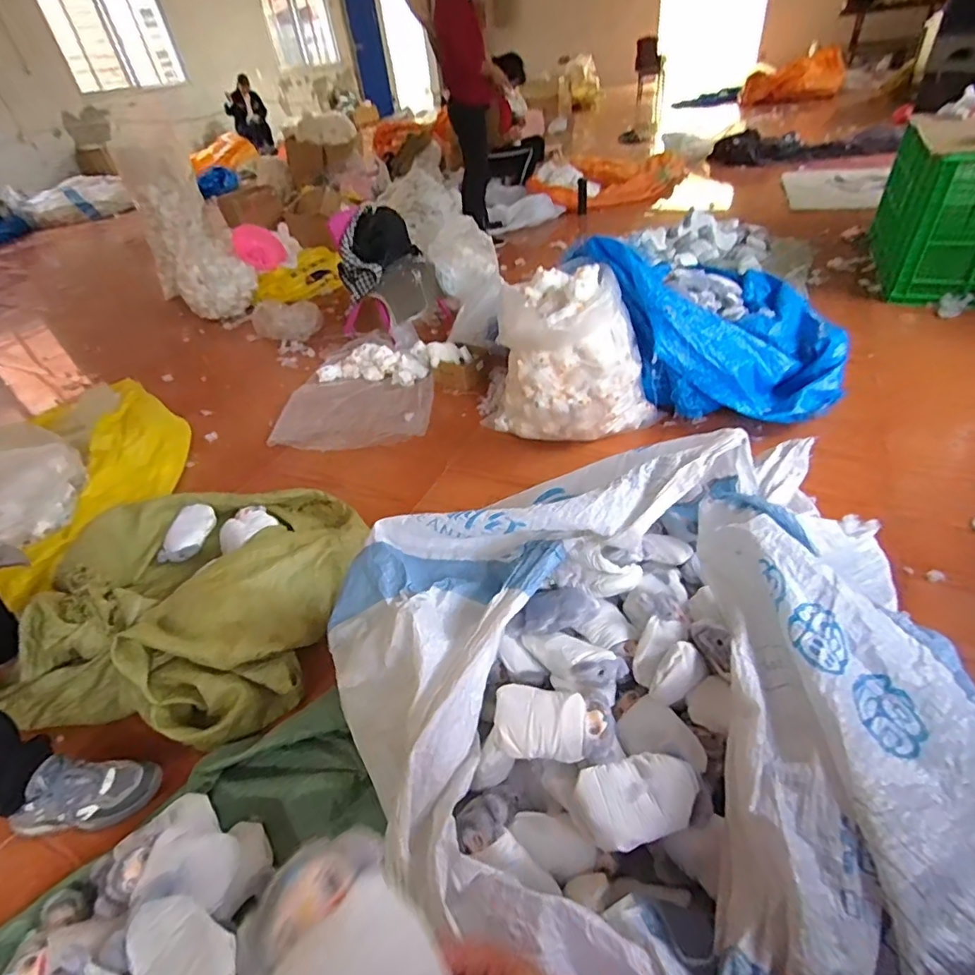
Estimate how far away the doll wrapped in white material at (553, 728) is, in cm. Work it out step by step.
Edge pixels: (493, 721), (615, 733)
True size ≈ 19.3 cm
Size in pixels = √((615 - 493)² + (733 - 721)²) = 123 px
Focal length ≈ 520 px
Distance from the camera = focal length · true size / size in pixels = 520 · 19.3 / 123 = 81.6 cm
